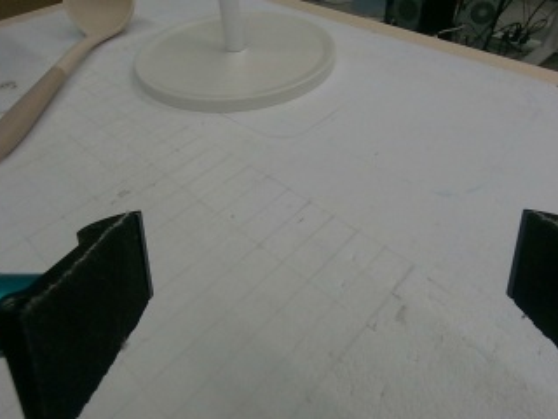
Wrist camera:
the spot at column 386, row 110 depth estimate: 324 mm
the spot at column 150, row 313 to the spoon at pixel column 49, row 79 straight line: 283 mm
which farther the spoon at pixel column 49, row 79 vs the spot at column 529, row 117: the spoon at pixel column 49, row 79
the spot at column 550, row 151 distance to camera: 278 mm
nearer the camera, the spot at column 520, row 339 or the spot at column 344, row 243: the spot at column 520, row 339
